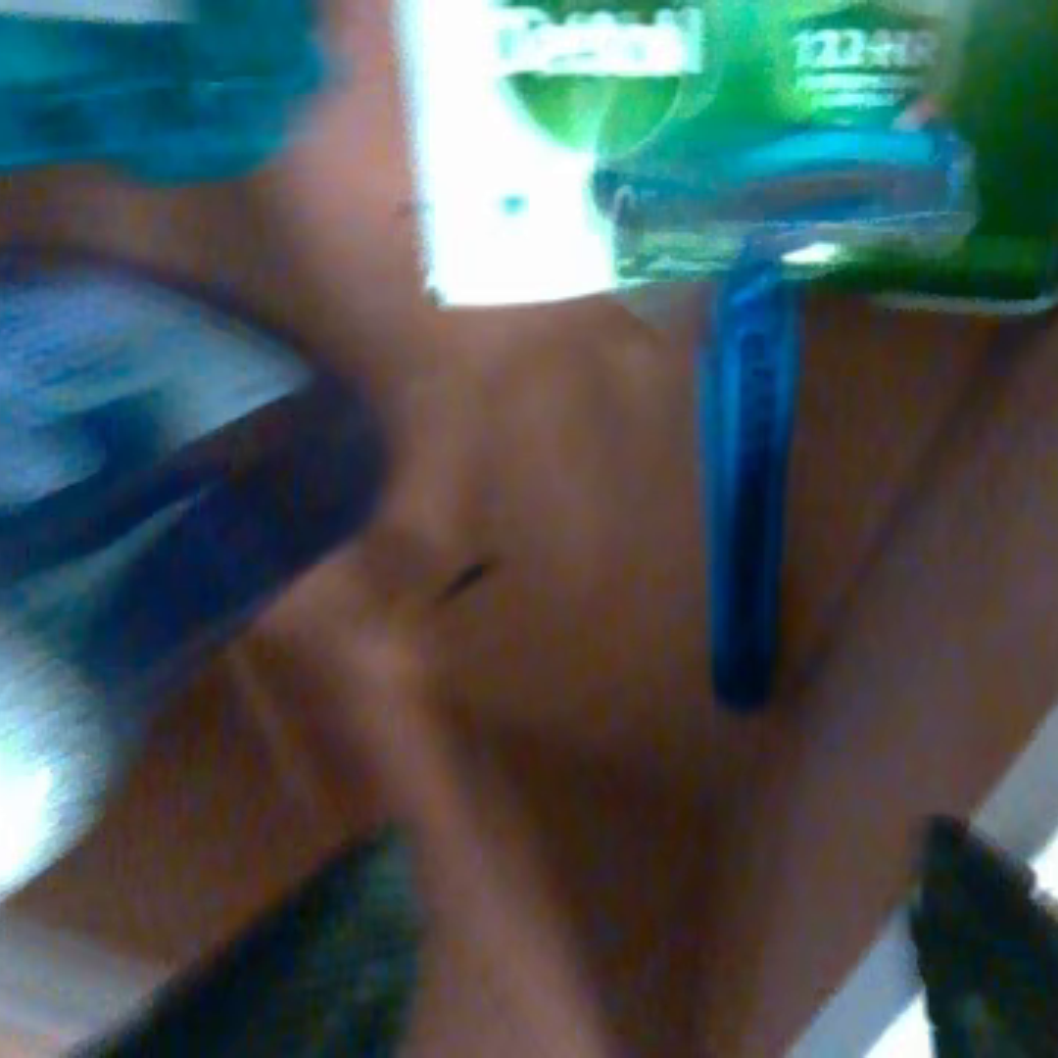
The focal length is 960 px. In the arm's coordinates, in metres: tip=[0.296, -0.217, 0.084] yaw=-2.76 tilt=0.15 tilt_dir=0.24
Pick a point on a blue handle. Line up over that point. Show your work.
Blue handle: pixel (750, 357)
Where the gripper would land: (739, 527)
Error right in the picture ≈ 0.002 m
Error up in the picture ≈ 0.034 m
Picture right, in the arm's axes = (cos(yaw), sin(yaw)) = (cos(-2.76), sin(-2.76)) = (-0.928, -0.372)
Picture up, in the arm's axes = (-sin(yaw), cos(yaw)) = (0.372, -0.928)
Move = error right * picture right + error up * picture up = 0.002 * (-0.928, -0.372) + 0.034 * (0.372, -0.928) = (0.011, -0.032) m
Target = tip + move = (0.296, -0.217) + (0.011, -0.032) = (0.307, -0.249) m
Length of the move = sqrt(0.011^2 + (-0.032)^2) = 0.034 m
Already lined up (within 0.02 m)? 0.034 >= 0.02, so no
